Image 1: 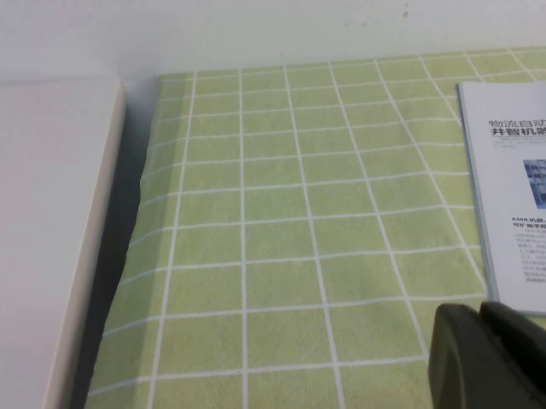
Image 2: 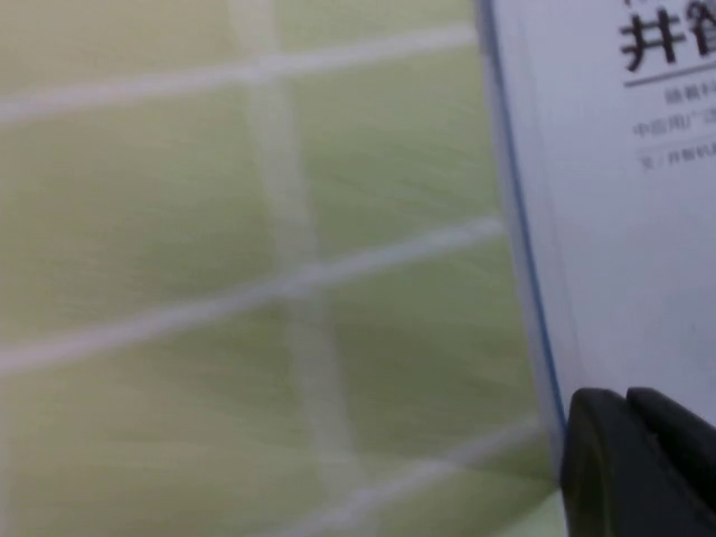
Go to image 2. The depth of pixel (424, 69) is 147 mm.
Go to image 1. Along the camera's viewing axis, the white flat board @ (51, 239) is 382 mm out.
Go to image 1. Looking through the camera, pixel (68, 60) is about 556 mm away.
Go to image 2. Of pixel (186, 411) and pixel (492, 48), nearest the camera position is pixel (186, 411).
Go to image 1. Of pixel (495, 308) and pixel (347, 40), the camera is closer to pixel (495, 308).
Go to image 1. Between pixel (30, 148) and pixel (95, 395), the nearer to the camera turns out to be pixel (95, 395).
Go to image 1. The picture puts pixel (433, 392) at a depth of 112 mm.
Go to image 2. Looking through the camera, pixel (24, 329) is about 114 mm away.
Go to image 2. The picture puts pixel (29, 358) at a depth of 114 mm.
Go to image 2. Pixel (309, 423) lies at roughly 127 mm from the camera.
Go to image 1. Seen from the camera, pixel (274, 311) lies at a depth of 311 mm.
